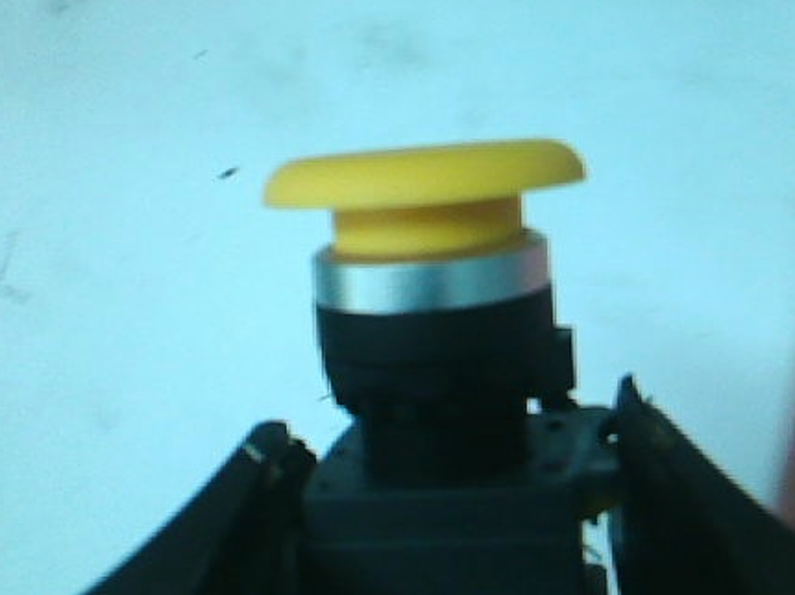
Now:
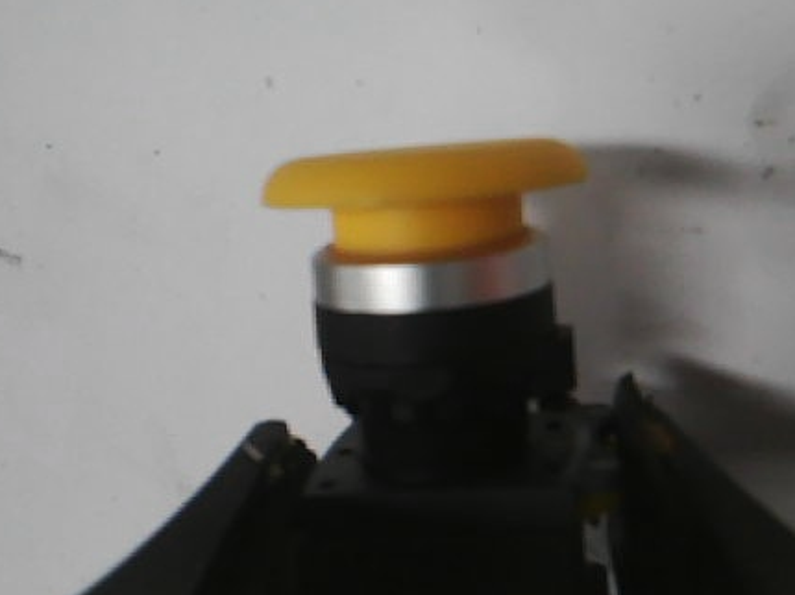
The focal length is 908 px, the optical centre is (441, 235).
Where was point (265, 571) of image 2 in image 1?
on the gripper
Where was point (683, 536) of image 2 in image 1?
on the gripper
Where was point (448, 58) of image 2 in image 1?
[281, 236]
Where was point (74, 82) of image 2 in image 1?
[92, 210]
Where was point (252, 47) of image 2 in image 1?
[194, 213]
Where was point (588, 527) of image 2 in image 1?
on the gripper
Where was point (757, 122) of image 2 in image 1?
hidden
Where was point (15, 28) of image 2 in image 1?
[62, 178]
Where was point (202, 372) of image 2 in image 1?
[129, 358]
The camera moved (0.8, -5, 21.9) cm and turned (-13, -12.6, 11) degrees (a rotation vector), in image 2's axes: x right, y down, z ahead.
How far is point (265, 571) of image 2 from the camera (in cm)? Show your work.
Match in image 1: it moves with the camera, so can't triangulate
Estimated depth ≈ 7.9 cm
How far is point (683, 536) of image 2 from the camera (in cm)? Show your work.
Match in image 1: it moves with the camera, so can't triangulate
Estimated depth ≈ 8.7 cm
